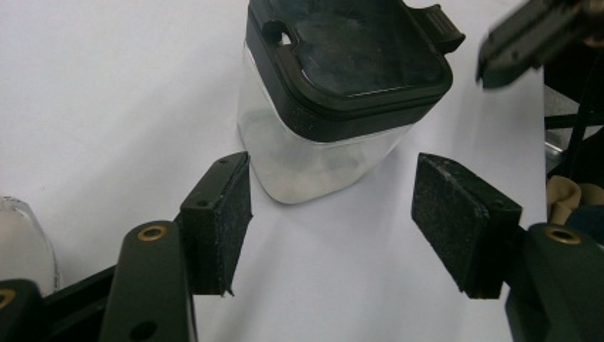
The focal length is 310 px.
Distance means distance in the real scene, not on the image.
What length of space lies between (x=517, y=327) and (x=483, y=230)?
0.02 meters

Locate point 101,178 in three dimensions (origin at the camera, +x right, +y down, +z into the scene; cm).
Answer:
(-10.4, 0.4, 16.0)

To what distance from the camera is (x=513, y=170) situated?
9.12 inches

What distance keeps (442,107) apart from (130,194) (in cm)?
22.7

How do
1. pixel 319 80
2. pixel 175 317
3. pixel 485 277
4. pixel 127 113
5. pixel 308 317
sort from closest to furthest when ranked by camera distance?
pixel 175 317 < pixel 485 277 < pixel 319 80 < pixel 308 317 < pixel 127 113

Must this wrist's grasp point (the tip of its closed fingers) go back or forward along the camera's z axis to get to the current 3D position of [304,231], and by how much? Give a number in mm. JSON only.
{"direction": "forward", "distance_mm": 60}

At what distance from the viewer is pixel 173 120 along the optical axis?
0.19 m

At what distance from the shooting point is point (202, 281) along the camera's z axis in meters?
0.07

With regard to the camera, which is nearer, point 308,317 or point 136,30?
point 308,317

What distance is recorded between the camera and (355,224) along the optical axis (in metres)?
0.18

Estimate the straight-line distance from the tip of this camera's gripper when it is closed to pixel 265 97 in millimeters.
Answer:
44

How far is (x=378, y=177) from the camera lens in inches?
7.90

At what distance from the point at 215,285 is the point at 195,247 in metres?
0.01

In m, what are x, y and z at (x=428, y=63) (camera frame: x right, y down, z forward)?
(0.052, -0.045, 0.127)

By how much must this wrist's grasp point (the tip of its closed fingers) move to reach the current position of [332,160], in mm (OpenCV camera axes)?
(4, -7, 29)

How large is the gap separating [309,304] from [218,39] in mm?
190

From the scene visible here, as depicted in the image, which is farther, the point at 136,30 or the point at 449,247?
the point at 136,30

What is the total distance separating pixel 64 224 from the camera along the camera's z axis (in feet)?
0.48

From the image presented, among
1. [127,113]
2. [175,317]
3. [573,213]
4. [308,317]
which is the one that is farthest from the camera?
[573,213]

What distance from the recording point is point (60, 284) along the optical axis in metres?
0.13

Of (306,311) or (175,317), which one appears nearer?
(175,317)

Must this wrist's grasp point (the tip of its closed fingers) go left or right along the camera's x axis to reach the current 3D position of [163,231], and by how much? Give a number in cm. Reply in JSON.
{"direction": "left", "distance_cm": 4.1}

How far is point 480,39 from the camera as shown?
30.3 centimetres

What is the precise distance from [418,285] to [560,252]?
12.3 cm

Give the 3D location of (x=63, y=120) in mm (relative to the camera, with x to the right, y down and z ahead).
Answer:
(-133, -28, 170)

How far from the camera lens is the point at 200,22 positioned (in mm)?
230
